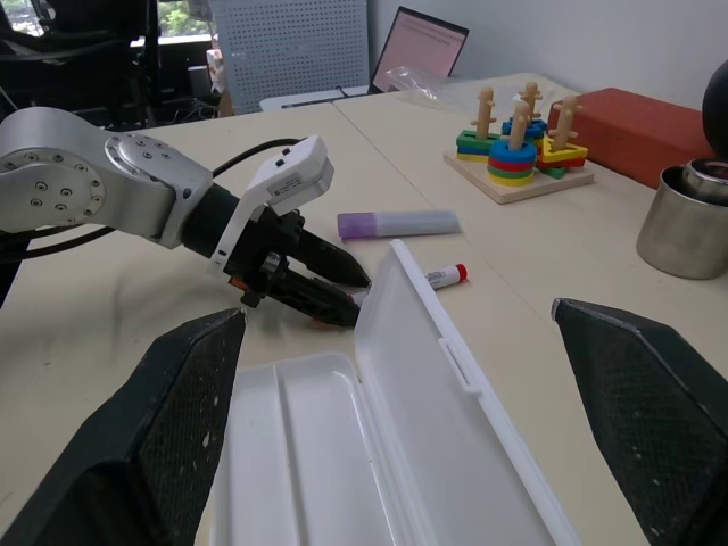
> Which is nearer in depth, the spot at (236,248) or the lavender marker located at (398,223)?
The spot at (236,248).
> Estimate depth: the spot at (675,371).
6.6 cm.
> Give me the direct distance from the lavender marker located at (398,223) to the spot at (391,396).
20.2 cm.
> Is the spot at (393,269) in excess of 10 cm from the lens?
Yep.
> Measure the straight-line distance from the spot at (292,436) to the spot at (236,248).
11.9 cm.
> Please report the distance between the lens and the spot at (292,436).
25.9 cm.
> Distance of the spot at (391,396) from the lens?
25.2 cm.
